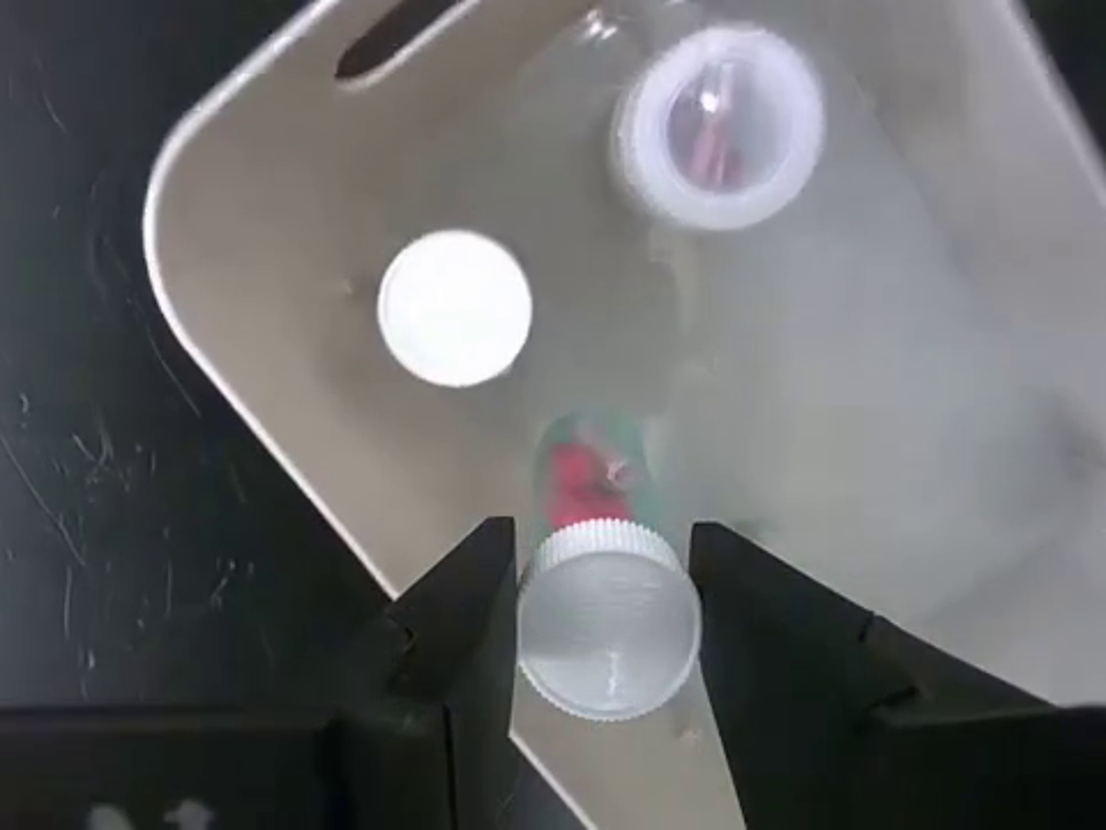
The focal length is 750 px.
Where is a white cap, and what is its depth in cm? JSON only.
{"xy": [452, 289], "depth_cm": 13.2}
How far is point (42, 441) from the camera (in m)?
0.206
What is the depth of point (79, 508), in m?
0.211
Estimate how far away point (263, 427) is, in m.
0.116
